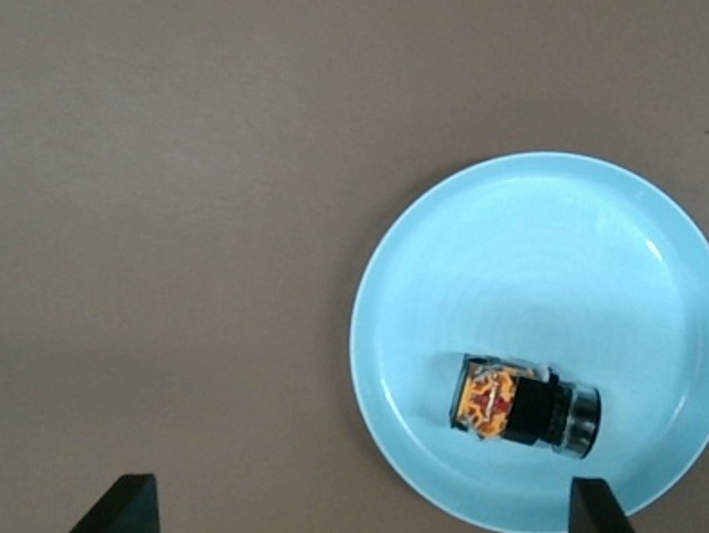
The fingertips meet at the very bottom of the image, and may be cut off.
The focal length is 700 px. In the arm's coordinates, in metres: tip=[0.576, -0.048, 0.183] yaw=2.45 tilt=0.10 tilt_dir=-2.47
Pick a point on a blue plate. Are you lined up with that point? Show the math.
Blue plate: at (555, 260)
Spot straight below the gripper: (380, 380)
Gap right in the picture ≈ 0.088 m
Gap up in the picture ≈ 0.057 m
Picture right, in the arm's axes = (cos(yaw), sin(yaw)) = (cos(2.45), sin(2.45)) = (-0.770, 0.638)
Picture up, in the arm's axes = (-sin(yaw), cos(yaw)) = (-0.638, -0.770)
Move = gap right × picture right + gap up × picture up = 0.088 × (-0.770, 0.638) + 0.057 × (-0.638, -0.770) = (-0.104, 0.012) m
Goal = tip + move = (0.576, -0.048) + (-0.104, 0.012) = (0.472, -0.036) m
Distance to move = √((-0.104)² + 0.012²) = 0.105 m
Lined up (within 0.02 m)? 0.105 ≥ 0.02, so no
